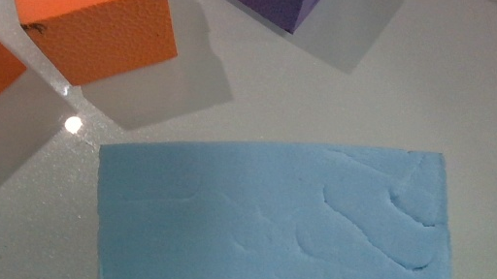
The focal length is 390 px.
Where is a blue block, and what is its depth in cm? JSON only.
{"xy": [264, 263], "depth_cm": 6.2}
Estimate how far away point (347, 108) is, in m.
0.20
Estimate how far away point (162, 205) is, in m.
0.06
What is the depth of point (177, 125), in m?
0.20
